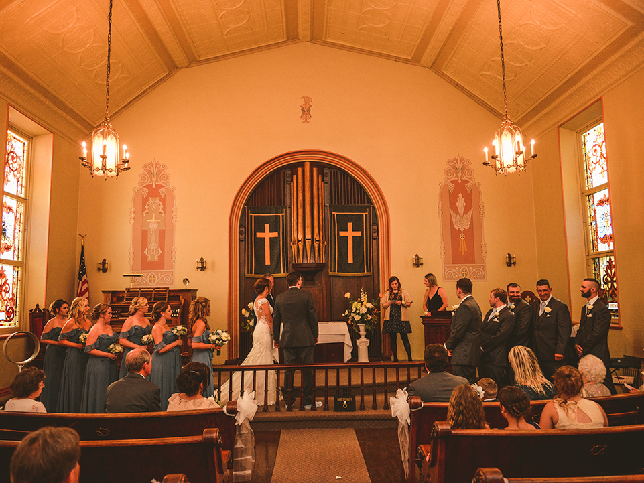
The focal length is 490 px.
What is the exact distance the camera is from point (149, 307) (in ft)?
25.6

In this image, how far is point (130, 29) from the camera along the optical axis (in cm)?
740

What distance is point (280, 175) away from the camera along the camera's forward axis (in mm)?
9425

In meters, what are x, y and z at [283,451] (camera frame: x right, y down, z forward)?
(-0.36, 1.98, 4.60)

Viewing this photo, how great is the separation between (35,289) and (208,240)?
2839 mm

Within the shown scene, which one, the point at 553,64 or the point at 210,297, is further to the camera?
the point at 210,297

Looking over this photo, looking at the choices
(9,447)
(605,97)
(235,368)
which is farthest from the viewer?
(605,97)

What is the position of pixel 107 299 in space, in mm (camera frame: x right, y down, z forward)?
(-3434, 922, 7770)

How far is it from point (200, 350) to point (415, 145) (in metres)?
5.79

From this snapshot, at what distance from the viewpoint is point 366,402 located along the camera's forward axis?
236 inches

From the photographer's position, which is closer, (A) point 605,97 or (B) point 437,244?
(A) point 605,97

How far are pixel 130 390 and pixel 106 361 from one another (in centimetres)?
183

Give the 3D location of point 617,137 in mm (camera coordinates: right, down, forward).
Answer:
(3992, -1404, 6680)

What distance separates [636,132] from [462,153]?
3.26 metres

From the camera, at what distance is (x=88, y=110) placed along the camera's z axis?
8291mm

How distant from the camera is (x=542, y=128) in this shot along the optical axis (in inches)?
341

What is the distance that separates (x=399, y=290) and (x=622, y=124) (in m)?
3.86

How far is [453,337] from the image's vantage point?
5197 mm

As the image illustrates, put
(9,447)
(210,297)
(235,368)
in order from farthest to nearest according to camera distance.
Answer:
(210,297)
(235,368)
(9,447)

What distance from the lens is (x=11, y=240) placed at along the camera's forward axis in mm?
7353

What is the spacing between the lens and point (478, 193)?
9.17 m

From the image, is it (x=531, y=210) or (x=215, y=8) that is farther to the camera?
(x=531, y=210)

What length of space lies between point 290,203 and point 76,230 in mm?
3877
